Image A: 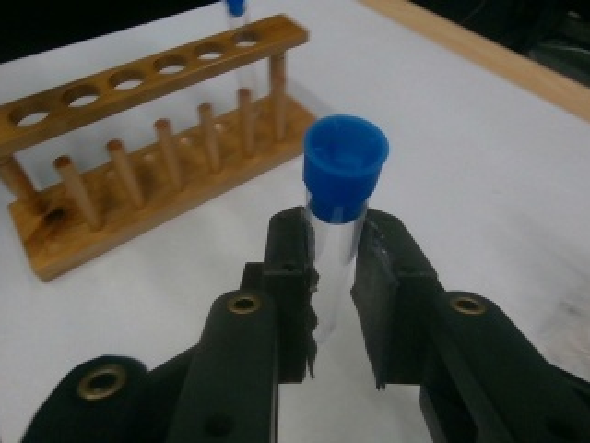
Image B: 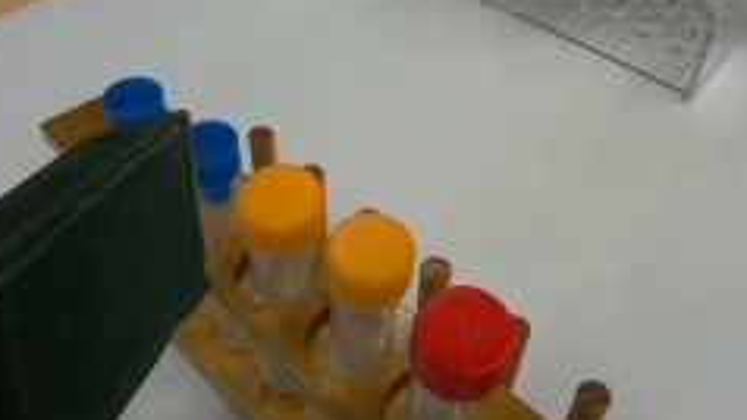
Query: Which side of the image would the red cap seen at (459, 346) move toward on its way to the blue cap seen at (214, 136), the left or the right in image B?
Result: left
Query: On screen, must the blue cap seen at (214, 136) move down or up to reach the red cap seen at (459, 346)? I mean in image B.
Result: down
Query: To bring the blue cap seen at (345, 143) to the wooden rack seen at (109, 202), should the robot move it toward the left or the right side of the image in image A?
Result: left
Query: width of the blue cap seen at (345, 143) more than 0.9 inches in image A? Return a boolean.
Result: false
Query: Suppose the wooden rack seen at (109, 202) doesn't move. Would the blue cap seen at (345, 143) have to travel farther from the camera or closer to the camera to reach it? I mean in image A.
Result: farther
